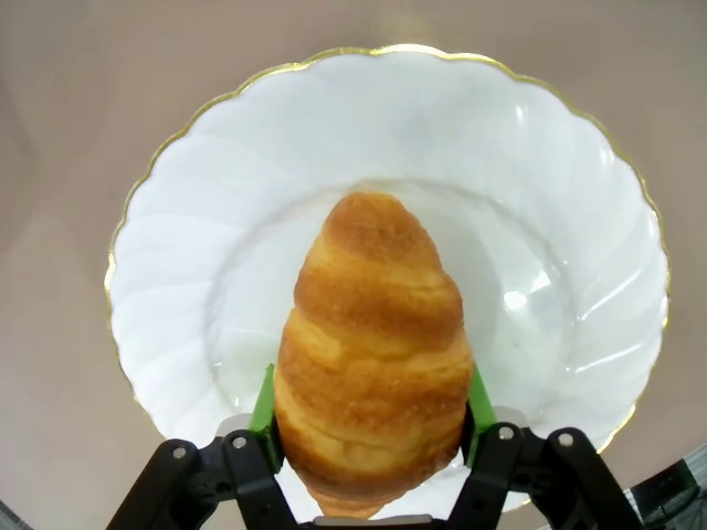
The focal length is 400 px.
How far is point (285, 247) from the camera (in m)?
0.13
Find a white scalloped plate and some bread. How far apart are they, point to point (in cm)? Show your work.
White scalloped plate: pixel (574, 253), depth ≈ 11.7 cm
Bread: pixel (373, 332), depth ≈ 9.7 cm
Gap in the image plane ≈ 7.0 cm
Depth gap = 11.7 - 9.7 = 2.0 cm
Distance = √(gap in the image plane² + depth gap²) = √(7.0² + 2.0²) = 7.3 cm
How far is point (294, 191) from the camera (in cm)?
11.7
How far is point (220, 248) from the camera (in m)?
0.13
